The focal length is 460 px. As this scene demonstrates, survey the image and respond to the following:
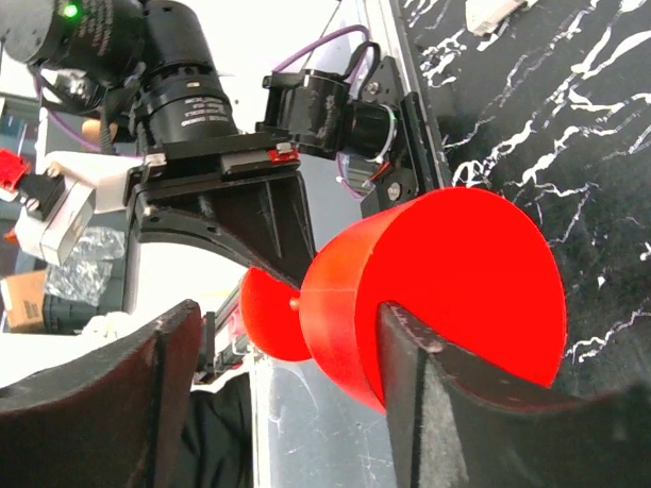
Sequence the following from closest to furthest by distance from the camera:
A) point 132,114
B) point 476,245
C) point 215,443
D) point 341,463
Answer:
point 476,245
point 132,114
point 341,463
point 215,443

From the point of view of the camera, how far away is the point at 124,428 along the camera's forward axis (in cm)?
8.2

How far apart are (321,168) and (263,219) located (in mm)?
429

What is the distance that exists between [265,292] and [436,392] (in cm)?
21.5

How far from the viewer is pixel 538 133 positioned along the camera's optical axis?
35.0 centimetres

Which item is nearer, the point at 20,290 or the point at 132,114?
the point at 132,114

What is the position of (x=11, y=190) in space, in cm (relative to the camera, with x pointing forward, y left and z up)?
(21.4, 15.0, 2.5)

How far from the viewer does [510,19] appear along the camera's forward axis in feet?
1.28

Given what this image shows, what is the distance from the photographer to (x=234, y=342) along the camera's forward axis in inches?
37.35

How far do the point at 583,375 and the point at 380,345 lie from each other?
0.732 ft

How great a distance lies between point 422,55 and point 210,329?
0.81 m

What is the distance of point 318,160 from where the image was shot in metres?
0.72

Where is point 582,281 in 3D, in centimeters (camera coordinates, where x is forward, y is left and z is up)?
(30.5, -16.8, -2.5)

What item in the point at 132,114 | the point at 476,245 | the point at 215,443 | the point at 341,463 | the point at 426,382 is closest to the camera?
the point at 426,382

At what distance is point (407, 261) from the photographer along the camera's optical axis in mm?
151

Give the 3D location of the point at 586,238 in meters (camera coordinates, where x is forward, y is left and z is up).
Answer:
(0.307, -0.171, 0.003)

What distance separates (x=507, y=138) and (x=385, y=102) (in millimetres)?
202

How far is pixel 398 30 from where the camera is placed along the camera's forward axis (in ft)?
1.79

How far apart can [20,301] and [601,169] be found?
241.9 centimetres

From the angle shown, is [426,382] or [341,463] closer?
[426,382]

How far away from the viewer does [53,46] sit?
0.736 feet

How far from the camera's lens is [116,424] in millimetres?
79

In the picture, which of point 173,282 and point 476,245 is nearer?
point 476,245
